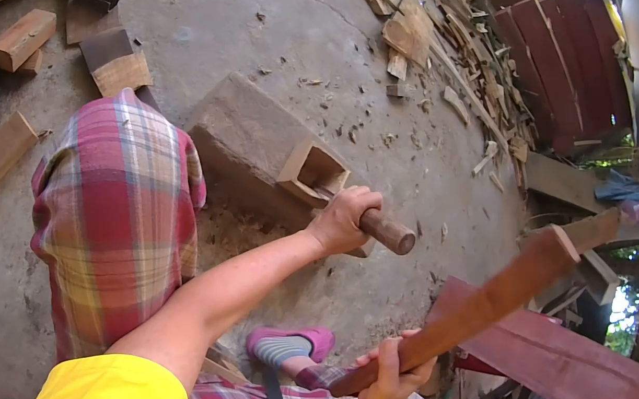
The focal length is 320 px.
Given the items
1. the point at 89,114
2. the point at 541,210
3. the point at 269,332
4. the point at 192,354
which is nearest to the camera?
the point at 89,114

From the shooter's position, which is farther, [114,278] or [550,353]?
[550,353]

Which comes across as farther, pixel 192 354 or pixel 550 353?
pixel 550 353

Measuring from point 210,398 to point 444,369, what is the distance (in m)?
1.255

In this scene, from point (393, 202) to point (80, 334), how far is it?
2.998 feet

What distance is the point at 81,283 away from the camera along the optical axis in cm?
16.0

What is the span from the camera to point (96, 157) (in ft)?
0.480

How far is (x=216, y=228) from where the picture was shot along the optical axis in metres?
0.656

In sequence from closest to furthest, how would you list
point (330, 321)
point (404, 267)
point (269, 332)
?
point (269, 332)
point (330, 321)
point (404, 267)

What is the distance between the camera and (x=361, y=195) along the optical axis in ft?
1.473

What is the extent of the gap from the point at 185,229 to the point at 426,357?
0.262 meters

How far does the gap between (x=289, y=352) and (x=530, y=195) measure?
1957mm

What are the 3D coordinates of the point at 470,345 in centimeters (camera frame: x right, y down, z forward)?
(53.7, 49.1, 93.4)

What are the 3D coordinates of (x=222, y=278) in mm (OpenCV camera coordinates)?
(-99, 81, 313)

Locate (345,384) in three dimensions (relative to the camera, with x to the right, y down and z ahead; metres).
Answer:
(0.040, 0.240, 0.367)

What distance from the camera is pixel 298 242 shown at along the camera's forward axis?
1.362 feet

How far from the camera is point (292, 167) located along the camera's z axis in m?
0.579

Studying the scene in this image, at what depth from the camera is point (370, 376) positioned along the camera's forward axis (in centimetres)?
33.9

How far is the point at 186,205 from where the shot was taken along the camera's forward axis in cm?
21.3

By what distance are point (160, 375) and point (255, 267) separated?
0.187m

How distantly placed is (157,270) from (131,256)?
0.035 meters

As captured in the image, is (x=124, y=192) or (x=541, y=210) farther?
(x=541, y=210)

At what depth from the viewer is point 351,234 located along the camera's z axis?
0.441 metres
